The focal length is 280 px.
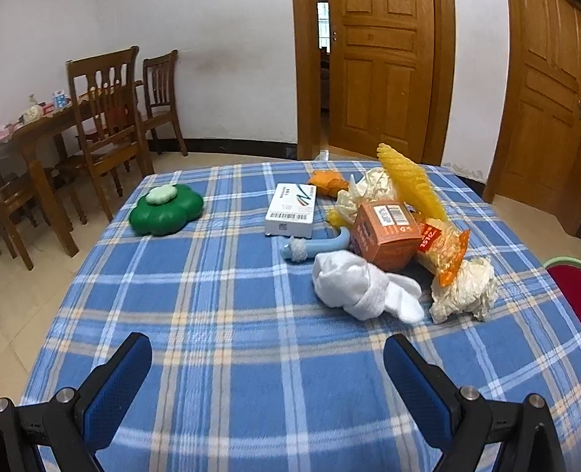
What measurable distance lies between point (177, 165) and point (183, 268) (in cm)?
199.3

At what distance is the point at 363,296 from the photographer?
183 millimetres

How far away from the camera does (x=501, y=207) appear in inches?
59.32

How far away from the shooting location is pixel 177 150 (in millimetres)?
2243

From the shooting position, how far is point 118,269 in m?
0.250

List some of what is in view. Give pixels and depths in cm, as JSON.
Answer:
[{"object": "orange snack bag", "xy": [442, 246], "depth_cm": 20.2}, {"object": "yellow honeycomb sheet", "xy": [413, 183], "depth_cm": 22.2}, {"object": "white box", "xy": [291, 210], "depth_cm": 29.6}, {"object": "crumpled cream wrapper", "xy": [462, 291], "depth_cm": 18.0}, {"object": "blue plaid table", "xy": [228, 318], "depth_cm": 20.7}, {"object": "orange box", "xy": [386, 233], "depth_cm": 21.1}]

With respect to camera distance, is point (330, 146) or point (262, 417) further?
point (330, 146)

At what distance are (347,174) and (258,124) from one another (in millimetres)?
1675

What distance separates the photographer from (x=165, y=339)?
18.8 cm

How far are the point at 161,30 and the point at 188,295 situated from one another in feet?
7.734

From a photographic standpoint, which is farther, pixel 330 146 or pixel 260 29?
pixel 330 146

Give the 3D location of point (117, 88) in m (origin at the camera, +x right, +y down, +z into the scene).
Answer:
(-0.805, -0.731, 0.994)

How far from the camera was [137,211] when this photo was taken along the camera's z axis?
294 millimetres

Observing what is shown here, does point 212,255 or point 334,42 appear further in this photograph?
point 334,42

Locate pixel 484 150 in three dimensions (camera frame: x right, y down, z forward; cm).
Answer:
(125.0, -56.4, 139.1)

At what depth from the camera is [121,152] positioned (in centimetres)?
117.4

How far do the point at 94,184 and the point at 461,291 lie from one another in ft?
4.654

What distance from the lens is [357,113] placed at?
6.333ft
